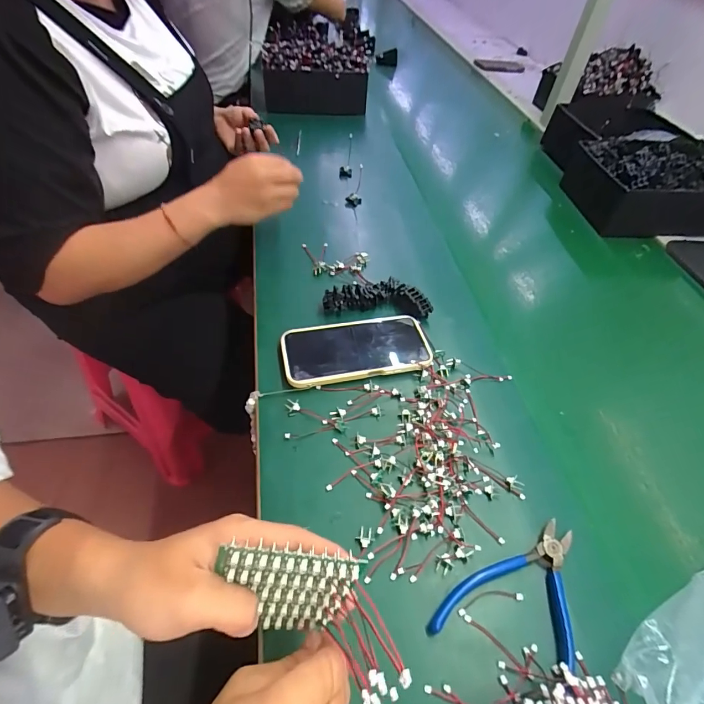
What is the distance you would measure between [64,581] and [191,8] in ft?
4.487

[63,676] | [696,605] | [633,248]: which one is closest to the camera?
[696,605]

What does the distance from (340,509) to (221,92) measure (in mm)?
1286

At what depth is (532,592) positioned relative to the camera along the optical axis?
0.339 metres

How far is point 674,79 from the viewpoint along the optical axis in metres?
1.085

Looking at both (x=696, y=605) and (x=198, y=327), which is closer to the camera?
(x=696, y=605)

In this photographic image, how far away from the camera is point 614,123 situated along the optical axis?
1.004 metres

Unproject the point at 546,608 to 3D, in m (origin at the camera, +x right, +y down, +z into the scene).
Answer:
(0.158, 0.209, 0.333)

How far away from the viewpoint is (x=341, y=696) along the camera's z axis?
233 mm

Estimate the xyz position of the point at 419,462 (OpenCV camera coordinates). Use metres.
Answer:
(0.066, 0.108, 0.399)

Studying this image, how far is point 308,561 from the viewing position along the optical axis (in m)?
0.228

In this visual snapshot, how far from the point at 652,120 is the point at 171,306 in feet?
3.909

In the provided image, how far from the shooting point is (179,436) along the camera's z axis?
40.47 inches

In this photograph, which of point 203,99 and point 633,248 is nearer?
point 203,99

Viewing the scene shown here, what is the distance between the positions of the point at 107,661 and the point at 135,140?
598 millimetres

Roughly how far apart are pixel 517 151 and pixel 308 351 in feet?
4.221

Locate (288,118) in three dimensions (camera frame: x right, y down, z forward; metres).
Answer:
(-0.144, -0.531, 0.931)

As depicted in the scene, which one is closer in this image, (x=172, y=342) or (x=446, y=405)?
(x=446, y=405)

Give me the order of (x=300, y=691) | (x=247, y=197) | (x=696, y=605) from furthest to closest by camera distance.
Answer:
1. (x=247, y=197)
2. (x=696, y=605)
3. (x=300, y=691)

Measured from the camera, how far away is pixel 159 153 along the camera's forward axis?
56.7 cm

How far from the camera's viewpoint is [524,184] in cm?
114.4

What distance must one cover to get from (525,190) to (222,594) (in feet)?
4.035

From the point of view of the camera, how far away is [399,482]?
1.279 feet
